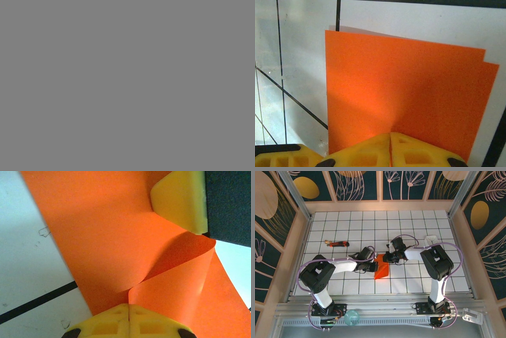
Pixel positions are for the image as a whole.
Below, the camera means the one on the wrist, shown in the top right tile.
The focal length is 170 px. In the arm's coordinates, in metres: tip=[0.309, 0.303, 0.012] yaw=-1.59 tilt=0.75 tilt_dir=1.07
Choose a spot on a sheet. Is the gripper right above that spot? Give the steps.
Sheet: at (404, 85)
Going straight down, the gripper lands at: (392, 140)
Error right in the image ≈ 0.009 m
Error up in the image ≈ 0.032 m
Image right, in the arm's axes = (cos(yaw), sin(yaw)) = (cos(-1.59), sin(-1.59)) = (-0.019, -1.000)
Image up, in the arm's axes = (-sin(yaw), cos(yaw)) = (1.000, -0.019)
Move = error right × image right + error up × image up = 0.009 × (-0.019, -1.000) + 0.032 × (1.000, -0.019) = (0.032, -0.010) m
Goal = tip + move = (0.309, 0.303) + (0.032, -0.010) = (0.341, 0.293) m
Distance to move = √(0.032² + (-0.010)²) = 0.034 m
Lined up (within 0.02 m)? 0.034 ≥ 0.02, so no
